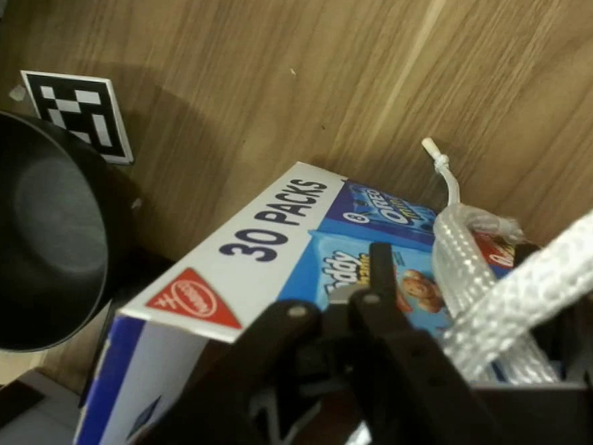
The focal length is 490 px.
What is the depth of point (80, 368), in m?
0.428
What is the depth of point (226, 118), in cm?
36.9
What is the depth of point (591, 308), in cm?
12.2
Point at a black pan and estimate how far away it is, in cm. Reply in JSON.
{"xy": [33, 212], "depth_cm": 39.3}
